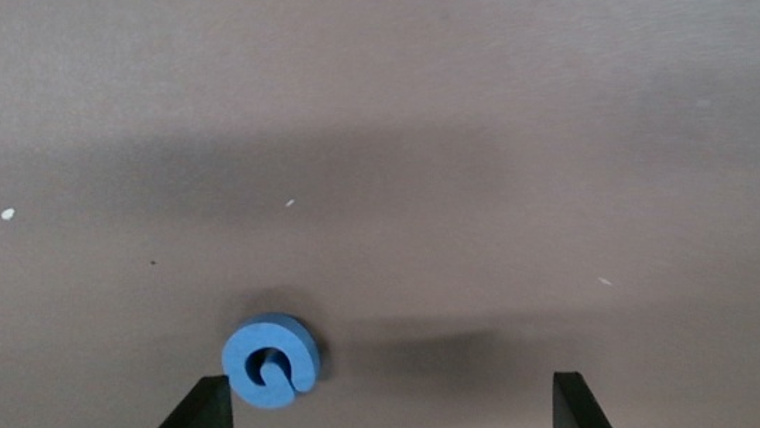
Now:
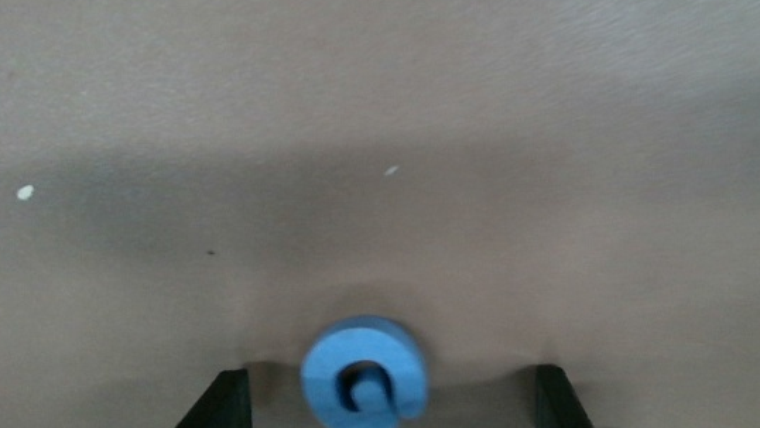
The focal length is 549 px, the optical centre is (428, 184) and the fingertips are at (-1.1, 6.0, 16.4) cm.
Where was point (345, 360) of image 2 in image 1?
[254, 347]
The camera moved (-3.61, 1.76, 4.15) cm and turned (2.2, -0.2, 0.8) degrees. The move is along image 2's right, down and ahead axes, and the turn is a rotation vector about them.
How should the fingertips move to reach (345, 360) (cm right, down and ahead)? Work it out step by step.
Same point in image 1: (254, 347)
Lens distortion: small
Without the rotation = (254, 347) rotated by (-2.2, 0.2, -0.8) degrees = (256, 372)
Parallax in x = 256 - 345 = -89 px
Pixels from centre = 256 - 428 = -172 px
Depth = (focal length * move right - pixels from centre * move ahead) / parallax = (549 * (-3.61) - (-172) * 4.15) / (-89) = (-1981.89 - (-713.8)) / (-89) = -1268.09 / (-89) = 14.2 cm
Right of the camera = (x - centre x) * depth / focal length = (345 - 428) * 14.2 / 549 = -2.1 cm
Down from the camera = (y - centre y) * depth / focal length = (360 - 184) * 14.2 / 549 = 4.6 cm
Offset = (right, down, depth) - fingertips = (-2.1, 4.6, 14.2) - (-1.1, 6.0, 16.4) = (-1.0, -1.4, -2.2) cm
Would closing now pinch that exact spot? maybe
